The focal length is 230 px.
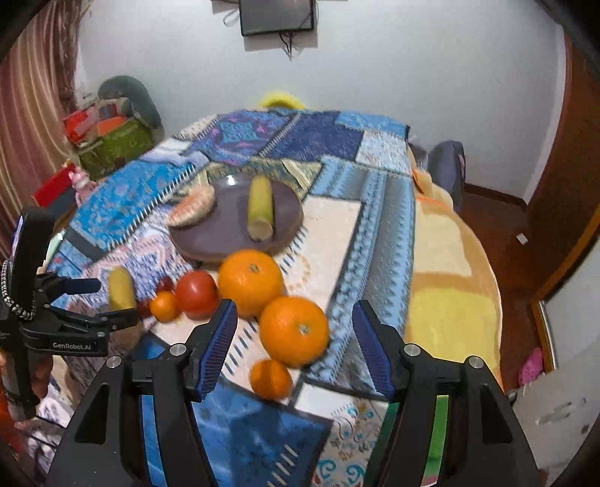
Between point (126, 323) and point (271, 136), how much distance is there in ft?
1.708

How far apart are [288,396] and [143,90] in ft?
5.846

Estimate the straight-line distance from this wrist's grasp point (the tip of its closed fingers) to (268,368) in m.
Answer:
0.076

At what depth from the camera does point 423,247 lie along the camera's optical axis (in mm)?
280

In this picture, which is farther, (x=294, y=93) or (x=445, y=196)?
(x=294, y=93)

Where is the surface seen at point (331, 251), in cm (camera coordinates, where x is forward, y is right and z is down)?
(28.5, 4.7, 0.4)

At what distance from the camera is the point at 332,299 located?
0.242 metres

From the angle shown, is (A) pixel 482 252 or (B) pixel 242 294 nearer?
(B) pixel 242 294

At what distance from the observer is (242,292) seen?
205 mm

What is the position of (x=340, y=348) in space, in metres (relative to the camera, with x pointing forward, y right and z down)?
(0.204, 0.045, 0.096)

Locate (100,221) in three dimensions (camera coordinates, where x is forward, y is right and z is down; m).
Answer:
(0.336, -0.376, -0.053)

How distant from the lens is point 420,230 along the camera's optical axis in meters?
0.299

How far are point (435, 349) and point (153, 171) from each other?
1.891 feet

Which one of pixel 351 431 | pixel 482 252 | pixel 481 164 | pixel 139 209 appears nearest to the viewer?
pixel 351 431

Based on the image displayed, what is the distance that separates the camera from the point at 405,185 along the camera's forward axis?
0.386 meters

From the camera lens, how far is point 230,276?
210 mm

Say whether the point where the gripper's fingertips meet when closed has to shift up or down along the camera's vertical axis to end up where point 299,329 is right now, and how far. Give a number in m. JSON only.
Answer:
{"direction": "down", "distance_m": 0.029}

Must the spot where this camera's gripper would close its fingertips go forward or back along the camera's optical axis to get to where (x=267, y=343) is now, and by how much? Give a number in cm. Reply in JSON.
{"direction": "forward", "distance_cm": 5.5}

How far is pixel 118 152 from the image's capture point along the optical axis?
1091 mm

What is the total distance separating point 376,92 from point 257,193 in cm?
120.5

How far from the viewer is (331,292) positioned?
0.248 metres

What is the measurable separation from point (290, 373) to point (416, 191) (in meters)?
0.392

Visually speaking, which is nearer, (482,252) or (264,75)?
(482,252)

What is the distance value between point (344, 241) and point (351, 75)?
1.208m

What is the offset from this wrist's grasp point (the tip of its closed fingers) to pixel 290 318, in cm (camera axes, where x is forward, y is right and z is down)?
(5.5, -0.3, 2.1)

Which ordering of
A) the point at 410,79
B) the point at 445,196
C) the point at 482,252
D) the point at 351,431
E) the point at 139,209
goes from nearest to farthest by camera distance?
1. the point at 351,431
2. the point at 482,252
3. the point at 139,209
4. the point at 445,196
5. the point at 410,79

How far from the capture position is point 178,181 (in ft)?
1.326
